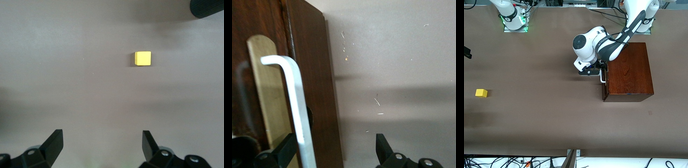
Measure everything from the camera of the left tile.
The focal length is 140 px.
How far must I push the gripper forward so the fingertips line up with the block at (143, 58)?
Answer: 13.4 in
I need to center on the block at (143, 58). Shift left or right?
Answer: right
